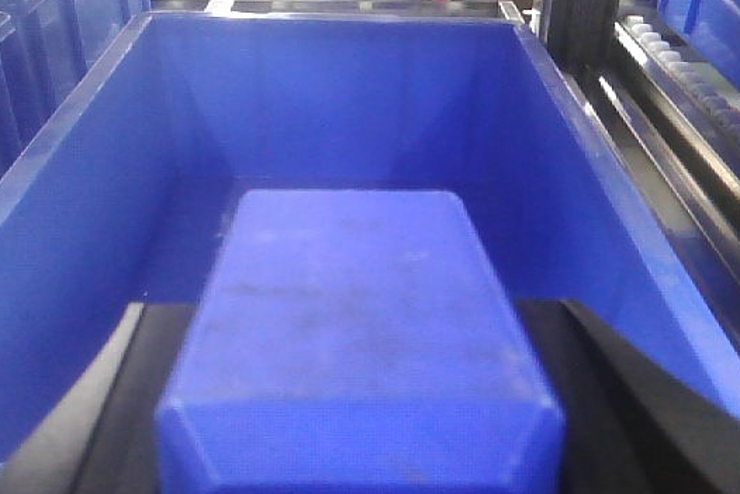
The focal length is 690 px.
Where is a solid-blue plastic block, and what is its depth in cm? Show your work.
Location: (358, 373)
Endpoints: (180, 355), (533, 355)
Apparent span = 533 − 180 = 353 px
Physical span ≈ 3.9 cm
Depth = focal length × physical span / apparent span = 690 × 3.9 / 353 = 7.6 cm
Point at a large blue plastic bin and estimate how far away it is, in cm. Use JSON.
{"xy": [204, 109], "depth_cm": 67.3}
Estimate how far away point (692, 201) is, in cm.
70.5
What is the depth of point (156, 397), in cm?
8.5
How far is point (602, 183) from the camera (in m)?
0.41
